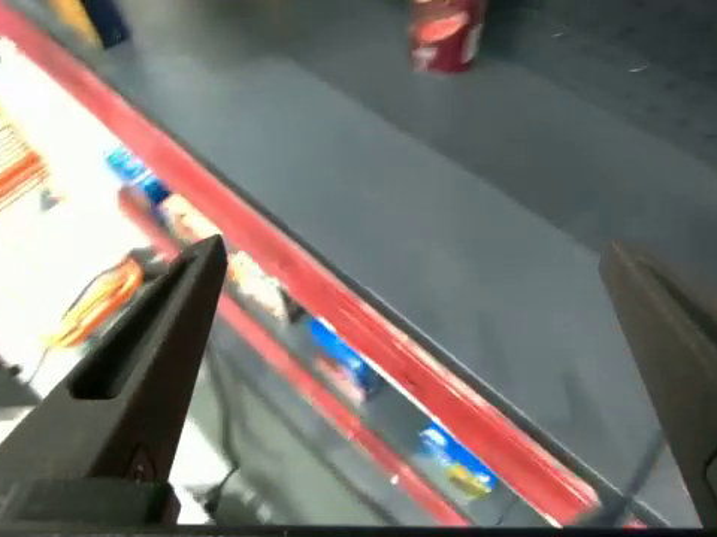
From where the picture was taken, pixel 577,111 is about 41.4 centimeters away.
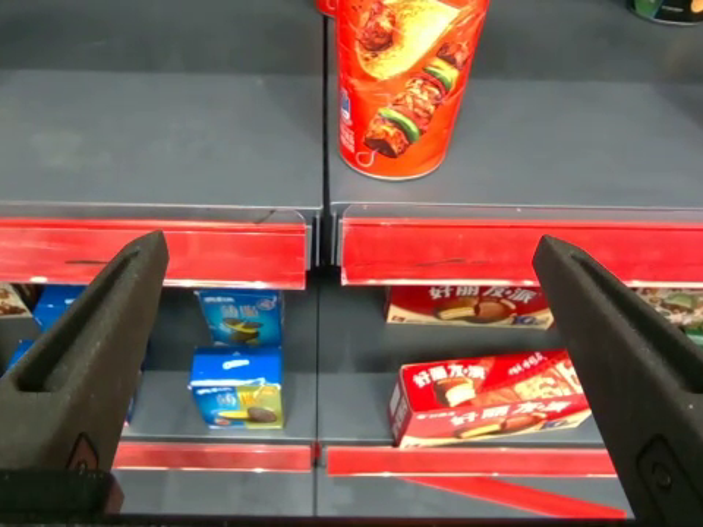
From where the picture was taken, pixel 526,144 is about 30.8 centimeters away.
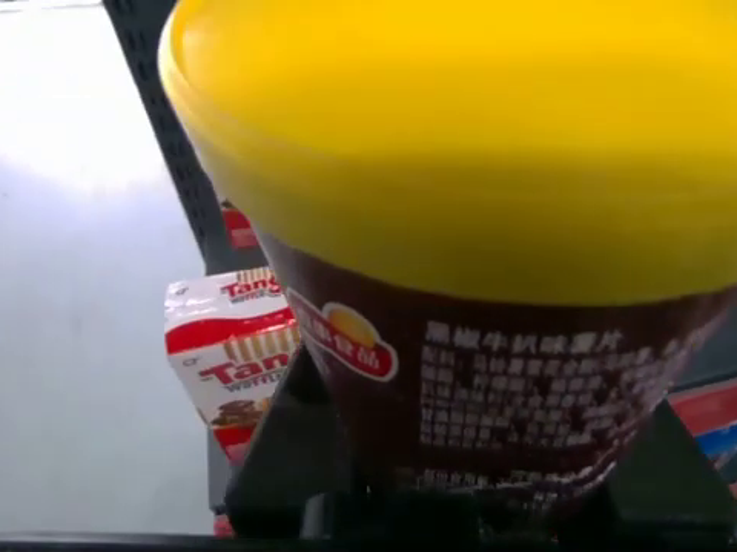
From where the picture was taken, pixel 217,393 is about 31.5 centimeters away.
